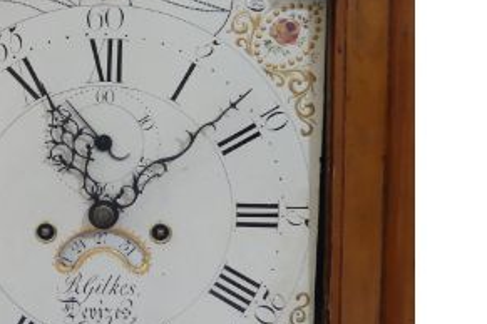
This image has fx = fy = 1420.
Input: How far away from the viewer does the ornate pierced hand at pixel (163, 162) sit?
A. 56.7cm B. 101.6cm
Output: B.
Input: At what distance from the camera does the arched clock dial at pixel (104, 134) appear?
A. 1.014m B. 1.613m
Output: A.
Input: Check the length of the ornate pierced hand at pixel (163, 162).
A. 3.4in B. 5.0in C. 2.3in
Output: B.
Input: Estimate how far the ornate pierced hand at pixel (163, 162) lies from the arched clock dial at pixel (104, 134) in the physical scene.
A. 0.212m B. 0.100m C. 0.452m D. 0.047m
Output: D.
